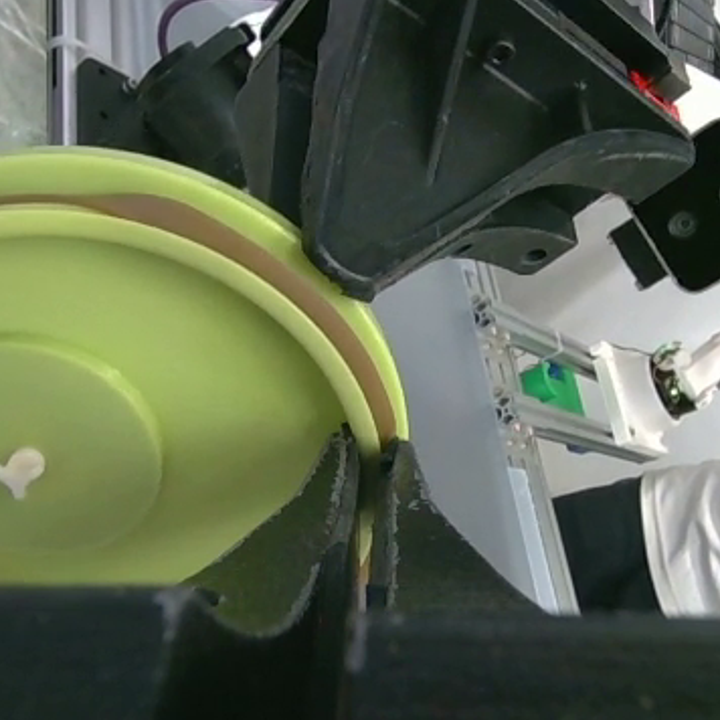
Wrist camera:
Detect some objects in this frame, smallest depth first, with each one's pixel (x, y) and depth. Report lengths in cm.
green box: [557, 385], 104.0 cm
small white object: [640, 421], 111.4 cm

